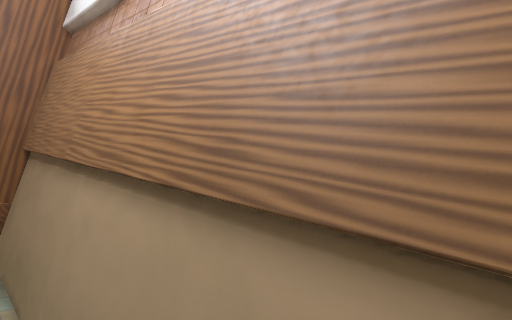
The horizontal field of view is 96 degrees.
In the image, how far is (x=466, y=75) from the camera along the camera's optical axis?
358 millimetres

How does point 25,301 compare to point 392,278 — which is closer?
point 392,278

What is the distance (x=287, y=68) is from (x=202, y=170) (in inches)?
13.40

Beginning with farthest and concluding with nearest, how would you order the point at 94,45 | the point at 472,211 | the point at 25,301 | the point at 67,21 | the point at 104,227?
the point at 67,21, the point at 94,45, the point at 25,301, the point at 104,227, the point at 472,211

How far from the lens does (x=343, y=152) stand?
0.43 meters

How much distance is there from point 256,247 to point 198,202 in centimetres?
23.7

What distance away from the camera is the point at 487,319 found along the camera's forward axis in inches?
12.69

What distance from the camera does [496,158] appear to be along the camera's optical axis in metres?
0.32

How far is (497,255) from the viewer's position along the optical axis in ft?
0.97

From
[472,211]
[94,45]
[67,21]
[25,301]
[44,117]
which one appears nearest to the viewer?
[472,211]

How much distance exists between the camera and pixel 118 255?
0.85 m

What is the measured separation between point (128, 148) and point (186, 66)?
38.5cm

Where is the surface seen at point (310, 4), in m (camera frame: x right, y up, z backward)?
(0.132, 0.378, -0.566)

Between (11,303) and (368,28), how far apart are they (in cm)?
212.5

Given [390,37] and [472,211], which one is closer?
[472,211]

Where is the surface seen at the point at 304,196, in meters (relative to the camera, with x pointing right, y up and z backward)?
(0.095, -0.071, -0.455)

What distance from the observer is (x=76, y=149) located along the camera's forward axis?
1.20m

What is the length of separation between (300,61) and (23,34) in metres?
2.42

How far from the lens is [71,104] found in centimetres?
143.4

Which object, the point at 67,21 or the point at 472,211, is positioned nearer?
the point at 472,211

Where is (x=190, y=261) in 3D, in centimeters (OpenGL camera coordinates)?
(-18.3, -28.4, -65.2)

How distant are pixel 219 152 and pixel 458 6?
0.54 m

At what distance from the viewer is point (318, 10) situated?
0.55 m
